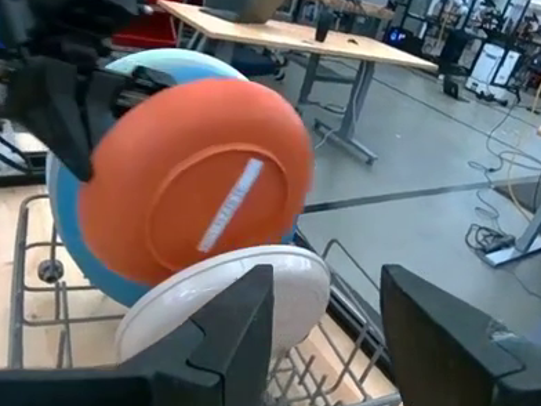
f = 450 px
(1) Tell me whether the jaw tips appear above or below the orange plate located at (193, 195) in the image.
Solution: Below.
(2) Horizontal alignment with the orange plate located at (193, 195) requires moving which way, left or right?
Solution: Left.
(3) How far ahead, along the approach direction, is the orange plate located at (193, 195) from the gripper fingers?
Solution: About 197 millimeters.
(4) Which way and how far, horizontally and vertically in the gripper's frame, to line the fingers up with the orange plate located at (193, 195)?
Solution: Left by 74 millimeters, down by 51 millimeters.
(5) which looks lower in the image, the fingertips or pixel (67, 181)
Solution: The fingertips.
